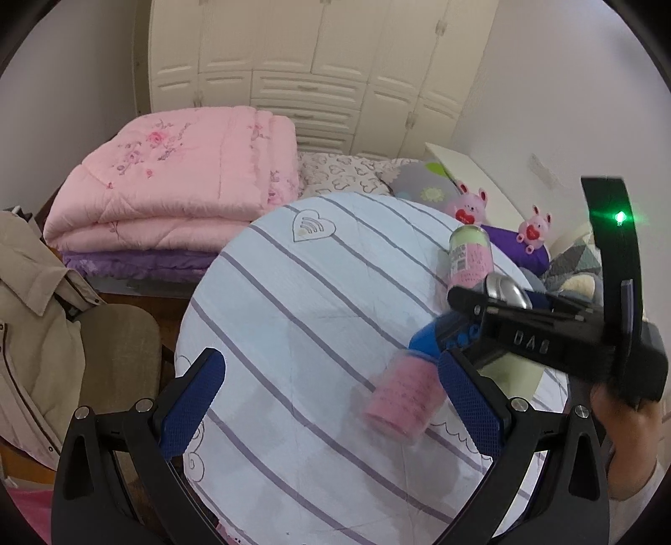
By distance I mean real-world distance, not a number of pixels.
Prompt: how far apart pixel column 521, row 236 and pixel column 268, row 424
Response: About 37.0 inches

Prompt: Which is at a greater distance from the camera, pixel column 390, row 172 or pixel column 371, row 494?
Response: Pixel column 390, row 172

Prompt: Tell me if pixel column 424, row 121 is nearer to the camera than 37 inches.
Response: No

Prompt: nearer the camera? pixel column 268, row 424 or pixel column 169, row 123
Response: Pixel column 268, row 424

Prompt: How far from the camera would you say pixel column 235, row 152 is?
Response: About 31.7 inches

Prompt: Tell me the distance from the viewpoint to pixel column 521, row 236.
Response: About 28.4 inches

